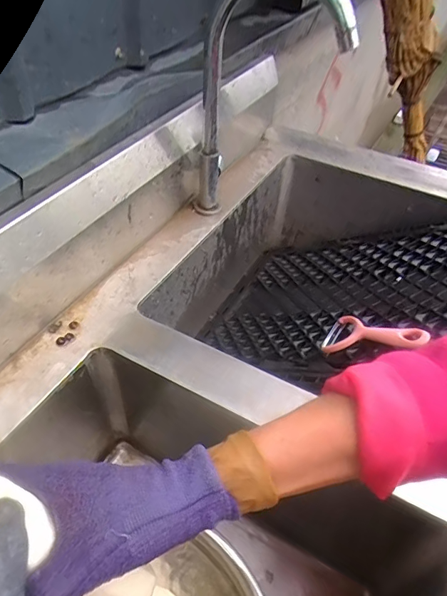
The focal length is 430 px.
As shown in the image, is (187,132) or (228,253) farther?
(228,253)

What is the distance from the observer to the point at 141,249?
63.6 centimetres

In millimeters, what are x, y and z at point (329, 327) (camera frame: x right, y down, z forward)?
(156, 45, 654)

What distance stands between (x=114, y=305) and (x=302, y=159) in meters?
0.492

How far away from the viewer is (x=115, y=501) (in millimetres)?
226

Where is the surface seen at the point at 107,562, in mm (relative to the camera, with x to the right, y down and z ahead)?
(-60, 136, 208)

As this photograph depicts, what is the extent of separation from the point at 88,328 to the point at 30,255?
111 mm

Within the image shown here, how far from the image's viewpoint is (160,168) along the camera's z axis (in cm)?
61.1

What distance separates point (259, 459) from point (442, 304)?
1.455 feet

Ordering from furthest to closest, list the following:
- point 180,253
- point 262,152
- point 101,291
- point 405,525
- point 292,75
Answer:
point 292,75 → point 262,152 → point 180,253 → point 101,291 → point 405,525

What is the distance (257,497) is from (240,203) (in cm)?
56.2

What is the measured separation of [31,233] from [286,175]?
0.542 m

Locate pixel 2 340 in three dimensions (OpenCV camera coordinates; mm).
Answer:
(-243, 46, 462)

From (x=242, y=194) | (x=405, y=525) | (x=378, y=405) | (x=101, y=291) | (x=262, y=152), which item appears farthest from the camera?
(x=262, y=152)

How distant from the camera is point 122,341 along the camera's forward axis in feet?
1.676

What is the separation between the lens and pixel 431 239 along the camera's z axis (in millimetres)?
721

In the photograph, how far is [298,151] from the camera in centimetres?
85.0

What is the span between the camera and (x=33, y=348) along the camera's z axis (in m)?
0.492

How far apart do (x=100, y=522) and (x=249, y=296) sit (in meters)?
0.635

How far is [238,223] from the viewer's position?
2.514 feet

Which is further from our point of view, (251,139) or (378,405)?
(251,139)

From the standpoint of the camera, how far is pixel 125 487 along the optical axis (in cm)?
23.3

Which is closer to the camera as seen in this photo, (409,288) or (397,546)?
(397,546)
